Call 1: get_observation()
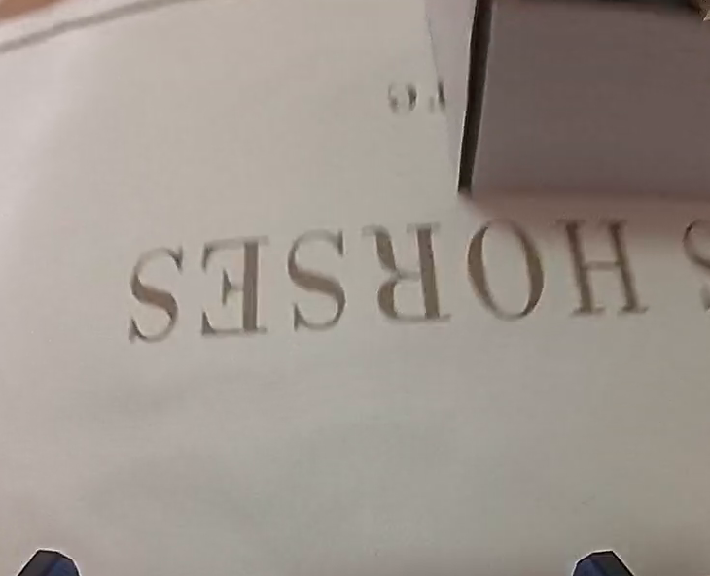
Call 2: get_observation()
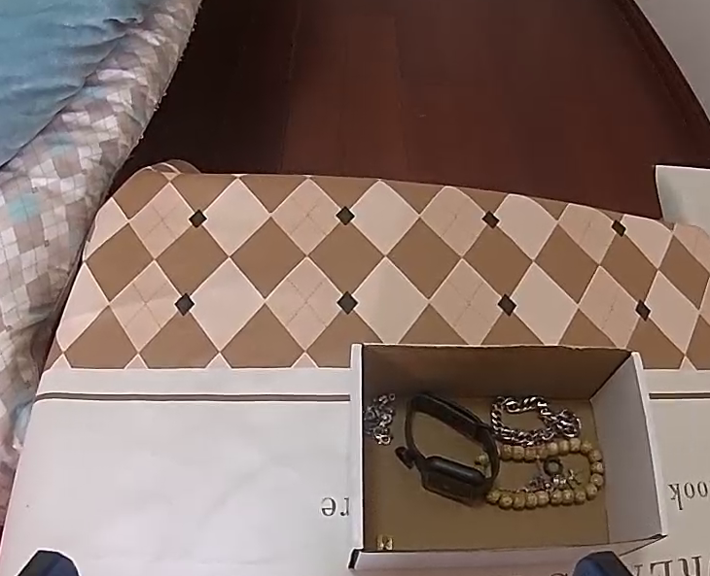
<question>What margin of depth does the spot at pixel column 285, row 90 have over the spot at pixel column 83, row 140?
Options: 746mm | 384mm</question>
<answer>746mm</answer>
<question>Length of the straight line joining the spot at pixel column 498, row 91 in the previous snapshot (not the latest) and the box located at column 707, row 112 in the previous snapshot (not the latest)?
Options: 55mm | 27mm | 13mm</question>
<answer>55mm</answer>
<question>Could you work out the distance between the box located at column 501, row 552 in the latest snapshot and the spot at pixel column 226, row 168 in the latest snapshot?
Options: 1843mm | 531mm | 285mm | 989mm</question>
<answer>989mm</answer>
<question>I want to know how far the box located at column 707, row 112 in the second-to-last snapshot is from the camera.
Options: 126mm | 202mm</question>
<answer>126mm</answer>
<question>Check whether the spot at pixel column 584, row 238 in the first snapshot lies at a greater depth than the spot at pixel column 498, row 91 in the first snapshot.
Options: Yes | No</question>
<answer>Yes</answer>
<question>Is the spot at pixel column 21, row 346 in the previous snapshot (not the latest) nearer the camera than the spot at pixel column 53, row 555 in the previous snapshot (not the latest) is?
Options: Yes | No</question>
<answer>No</answer>
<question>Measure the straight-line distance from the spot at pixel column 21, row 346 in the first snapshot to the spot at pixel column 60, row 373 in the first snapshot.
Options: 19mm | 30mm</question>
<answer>19mm</answer>
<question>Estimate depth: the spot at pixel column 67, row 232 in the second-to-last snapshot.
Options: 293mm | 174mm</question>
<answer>174mm</answer>
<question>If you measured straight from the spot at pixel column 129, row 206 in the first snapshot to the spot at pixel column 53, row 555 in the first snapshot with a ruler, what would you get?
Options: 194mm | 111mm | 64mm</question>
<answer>111mm</answer>
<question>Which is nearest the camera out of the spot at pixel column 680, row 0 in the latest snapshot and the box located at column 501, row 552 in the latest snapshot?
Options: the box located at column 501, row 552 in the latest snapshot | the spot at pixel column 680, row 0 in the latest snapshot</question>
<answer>the box located at column 501, row 552 in the latest snapshot</answer>
